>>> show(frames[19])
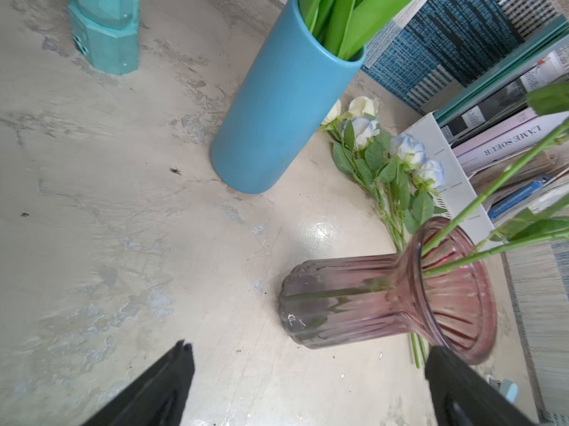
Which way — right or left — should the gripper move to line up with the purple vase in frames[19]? Right
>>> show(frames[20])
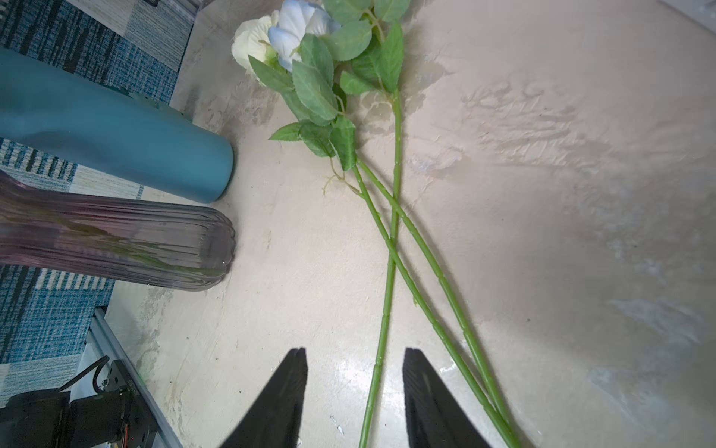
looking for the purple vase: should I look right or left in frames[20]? Left
